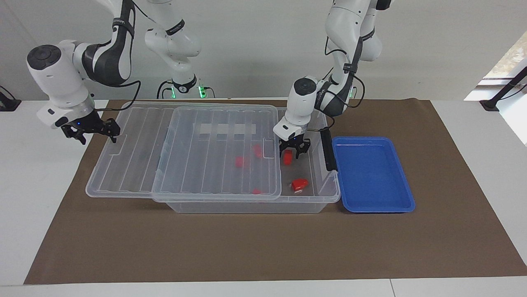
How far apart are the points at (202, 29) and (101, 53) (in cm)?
107.9
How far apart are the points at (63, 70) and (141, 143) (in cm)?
31.8
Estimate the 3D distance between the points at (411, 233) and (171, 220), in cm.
84.0
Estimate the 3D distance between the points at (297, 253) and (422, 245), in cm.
42.8
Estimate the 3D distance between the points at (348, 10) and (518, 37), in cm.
179.5
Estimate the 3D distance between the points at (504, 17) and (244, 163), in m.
1.970
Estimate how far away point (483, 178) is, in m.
1.019
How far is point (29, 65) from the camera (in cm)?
56.1
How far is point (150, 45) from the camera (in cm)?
111.4
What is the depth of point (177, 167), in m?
0.808
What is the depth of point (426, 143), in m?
1.113
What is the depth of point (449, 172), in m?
1.030
